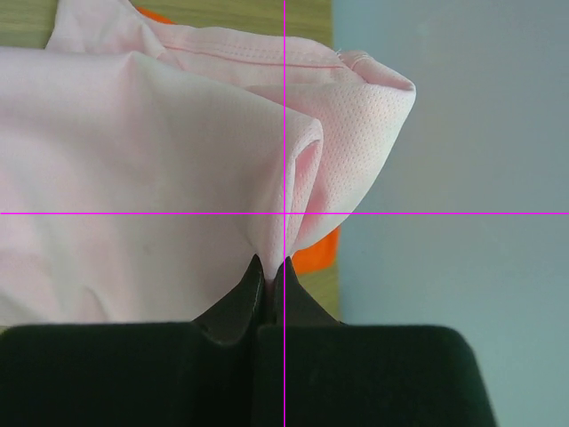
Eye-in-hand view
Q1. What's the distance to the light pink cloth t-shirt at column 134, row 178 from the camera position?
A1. 190 mm

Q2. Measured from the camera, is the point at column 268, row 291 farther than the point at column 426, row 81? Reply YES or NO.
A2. NO

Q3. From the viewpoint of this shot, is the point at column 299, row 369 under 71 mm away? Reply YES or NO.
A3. YES

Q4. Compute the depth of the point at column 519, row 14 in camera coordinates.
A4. 276 mm

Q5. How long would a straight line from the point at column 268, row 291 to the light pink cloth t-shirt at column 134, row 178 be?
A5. 123 mm

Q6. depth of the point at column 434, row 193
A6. 367 mm

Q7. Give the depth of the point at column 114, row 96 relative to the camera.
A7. 180 mm

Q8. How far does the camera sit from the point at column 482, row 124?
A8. 314 mm

